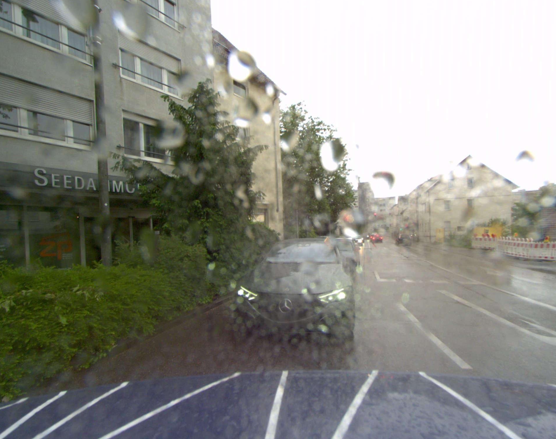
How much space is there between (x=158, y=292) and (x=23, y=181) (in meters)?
5.66

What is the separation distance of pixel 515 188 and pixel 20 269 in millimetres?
47557

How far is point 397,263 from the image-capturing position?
49.0 feet

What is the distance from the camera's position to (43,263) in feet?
31.2

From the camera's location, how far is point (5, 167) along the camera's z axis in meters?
7.10

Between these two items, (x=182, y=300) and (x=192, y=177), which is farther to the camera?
(x=192, y=177)

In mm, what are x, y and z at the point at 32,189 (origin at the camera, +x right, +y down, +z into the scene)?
(-6337, -739, 7164)

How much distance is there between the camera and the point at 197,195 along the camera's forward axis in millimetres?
8342

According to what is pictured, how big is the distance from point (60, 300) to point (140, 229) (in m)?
12.9

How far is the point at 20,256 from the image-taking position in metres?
9.08

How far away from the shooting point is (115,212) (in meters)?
11.3

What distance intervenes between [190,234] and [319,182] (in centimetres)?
2539

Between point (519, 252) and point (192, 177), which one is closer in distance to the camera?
point (192, 177)

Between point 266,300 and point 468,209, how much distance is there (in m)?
40.9

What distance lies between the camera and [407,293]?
24.3 feet

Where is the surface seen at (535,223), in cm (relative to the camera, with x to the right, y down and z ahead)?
(6182, 97, 6198)

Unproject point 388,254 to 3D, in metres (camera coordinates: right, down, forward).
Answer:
(9.03, 2.87, 21.25)

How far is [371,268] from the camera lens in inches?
511

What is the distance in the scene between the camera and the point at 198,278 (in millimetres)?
5682

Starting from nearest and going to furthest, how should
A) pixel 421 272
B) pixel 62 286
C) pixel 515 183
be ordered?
1. pixel 62 286
2. pixel 421 272
3. pixel 515 183

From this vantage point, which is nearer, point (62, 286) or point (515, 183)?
point (62, 286)

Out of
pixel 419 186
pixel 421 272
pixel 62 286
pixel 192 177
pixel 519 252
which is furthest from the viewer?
pixel 419 186

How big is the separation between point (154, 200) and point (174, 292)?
8.87 ft
